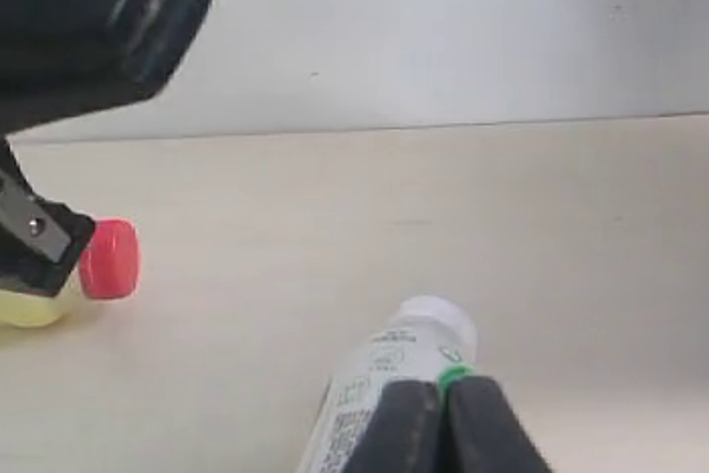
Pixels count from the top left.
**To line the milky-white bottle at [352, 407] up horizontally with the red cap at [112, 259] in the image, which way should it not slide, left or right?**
right

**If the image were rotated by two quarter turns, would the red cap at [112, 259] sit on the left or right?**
right

